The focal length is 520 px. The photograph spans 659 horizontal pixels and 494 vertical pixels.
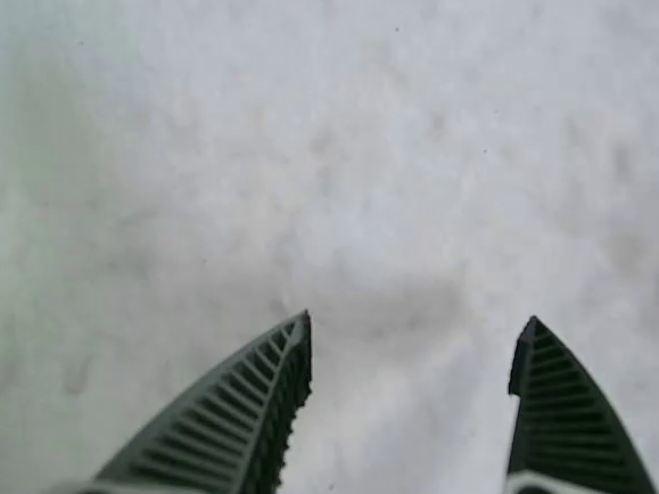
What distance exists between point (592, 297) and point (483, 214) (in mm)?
32

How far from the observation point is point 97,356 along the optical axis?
0.14 meters

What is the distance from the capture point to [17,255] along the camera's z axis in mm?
141

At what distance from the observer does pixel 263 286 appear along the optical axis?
13.3cm

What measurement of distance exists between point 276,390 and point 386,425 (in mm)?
43

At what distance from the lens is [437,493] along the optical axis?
0.13 meters

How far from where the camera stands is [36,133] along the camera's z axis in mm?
137

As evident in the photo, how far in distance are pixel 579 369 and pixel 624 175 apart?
0.05m

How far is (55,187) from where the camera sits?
0.452 feet

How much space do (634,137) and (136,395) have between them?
0.14 m

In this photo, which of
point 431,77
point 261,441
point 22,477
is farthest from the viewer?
point 22,477

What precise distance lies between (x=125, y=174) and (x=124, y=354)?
0.157 feet

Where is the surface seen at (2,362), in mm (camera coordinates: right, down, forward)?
(-90, 32, 145)

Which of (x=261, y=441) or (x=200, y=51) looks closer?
(x=261, y=441)

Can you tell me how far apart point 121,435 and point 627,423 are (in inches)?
5.07

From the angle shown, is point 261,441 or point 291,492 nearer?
point 261,441

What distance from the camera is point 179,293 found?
13.6cm

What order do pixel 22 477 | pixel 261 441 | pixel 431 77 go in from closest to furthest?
1. pixel 261 441
2. pixel 431 77
3. pixel 22 477

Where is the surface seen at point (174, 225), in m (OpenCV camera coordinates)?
(-0.040, -0.005, 0.135)

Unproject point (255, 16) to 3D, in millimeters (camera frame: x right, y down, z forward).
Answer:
(-18, -57, 126)

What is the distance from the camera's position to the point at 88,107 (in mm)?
134

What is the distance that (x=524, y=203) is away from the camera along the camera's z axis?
0.12m
